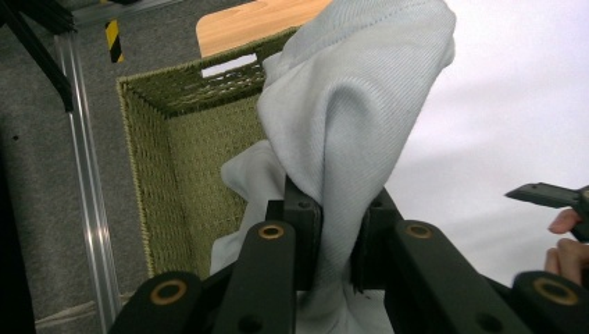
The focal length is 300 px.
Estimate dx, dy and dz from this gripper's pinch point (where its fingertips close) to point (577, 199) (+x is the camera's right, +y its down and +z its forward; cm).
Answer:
(20.8, 1.9, 11.8)

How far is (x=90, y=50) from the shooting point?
1.24 m

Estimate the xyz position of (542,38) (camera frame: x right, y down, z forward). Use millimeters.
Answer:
(374, -192, 447)

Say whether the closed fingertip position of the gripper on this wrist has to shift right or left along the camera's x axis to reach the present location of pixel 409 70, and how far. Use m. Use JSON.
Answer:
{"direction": "right", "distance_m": 0.019}

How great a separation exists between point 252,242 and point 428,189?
0.41 metres

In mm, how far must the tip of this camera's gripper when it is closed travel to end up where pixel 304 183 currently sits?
26

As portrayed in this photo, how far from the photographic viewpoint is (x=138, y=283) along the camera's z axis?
43.64 inches

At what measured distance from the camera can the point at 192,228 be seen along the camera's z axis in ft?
1.44

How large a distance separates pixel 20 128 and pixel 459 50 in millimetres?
1572

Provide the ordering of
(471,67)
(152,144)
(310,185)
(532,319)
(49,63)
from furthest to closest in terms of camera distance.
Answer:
(49,63)
(471,67)
(152,144)
(310,185)
(532,319)

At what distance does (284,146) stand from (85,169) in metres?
1.35

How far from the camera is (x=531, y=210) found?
414 mm

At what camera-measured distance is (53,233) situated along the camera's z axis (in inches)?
45.37

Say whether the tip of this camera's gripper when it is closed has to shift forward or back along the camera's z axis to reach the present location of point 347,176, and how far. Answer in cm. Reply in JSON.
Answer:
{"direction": "back", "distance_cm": 3.3}

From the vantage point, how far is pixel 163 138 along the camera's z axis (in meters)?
0.44

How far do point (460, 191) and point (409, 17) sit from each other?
402 mm

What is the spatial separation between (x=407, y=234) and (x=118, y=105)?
53.83 inches

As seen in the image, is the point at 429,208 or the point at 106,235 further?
the point at 106,235

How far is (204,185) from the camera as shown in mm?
447

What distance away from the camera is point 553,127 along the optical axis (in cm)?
42.8

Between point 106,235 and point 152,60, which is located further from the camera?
point 152,60

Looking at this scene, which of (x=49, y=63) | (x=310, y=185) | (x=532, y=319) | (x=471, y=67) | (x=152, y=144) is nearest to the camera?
(x=532, y=319)

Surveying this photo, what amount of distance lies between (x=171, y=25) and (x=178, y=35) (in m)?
0.06

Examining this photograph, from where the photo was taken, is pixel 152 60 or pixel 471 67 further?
pixel 152 60

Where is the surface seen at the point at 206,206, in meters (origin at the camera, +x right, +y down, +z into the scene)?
(-0.128, 0.059, 0.442)

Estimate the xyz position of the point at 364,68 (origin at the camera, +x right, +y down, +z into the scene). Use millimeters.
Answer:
(19, -25, 78)

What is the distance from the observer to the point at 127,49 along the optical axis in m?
1.23
